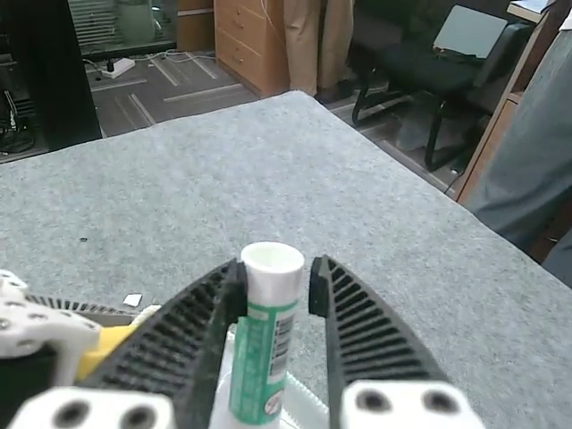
(1) Camera-to-glue stick located at (264, 357) range?
[a] 22.8 in [b] 5.1 in [c] 10.8 in [d] 48.1 in
Solution: [b] 5.1 in
(2) From the camera, how far is point (486, 405)?
[a] 6.3 in [b] 13.5 in [c] 2.9 in
Solution: [b] 13.5 in
(3) Where along the depth axis is point (462, 248), counting from the camera?
[a] 8.8 in [b] 4.2 in [c] 18.4 in
Solution: [c] 18.4 in
(4) From where this photo was taken, how far away is point (317, 201)?
[a] 41.0 in [b] 20.2 in [c] 58.3 in [d] 28.8 in
Solution: [b] 20.2 in
(5) How far is point (158, 282) from me, looking through this camera?
[a] 6.2 in [b] 16.3 in [c] 10.0 in
Solution: [b] 16.3 in
(6) Nearer to camera: point (280, 71), or point (79, 197)?
[a] point (280, 71) [b] point (79, 197)
Solution: [b] point (79, 197)
